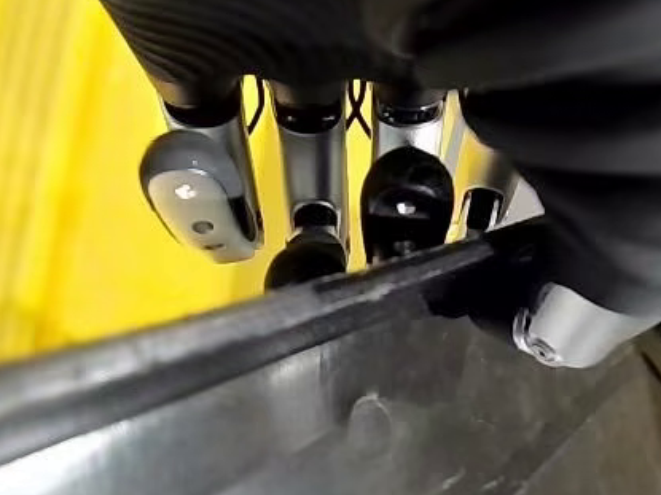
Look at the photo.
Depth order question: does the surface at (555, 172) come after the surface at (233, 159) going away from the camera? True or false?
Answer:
false
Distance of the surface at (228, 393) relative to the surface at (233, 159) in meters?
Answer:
0.061
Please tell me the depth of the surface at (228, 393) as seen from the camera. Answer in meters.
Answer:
0.074
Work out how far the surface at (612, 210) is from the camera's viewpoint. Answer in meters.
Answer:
0.067
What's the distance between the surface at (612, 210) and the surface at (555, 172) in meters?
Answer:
0.009
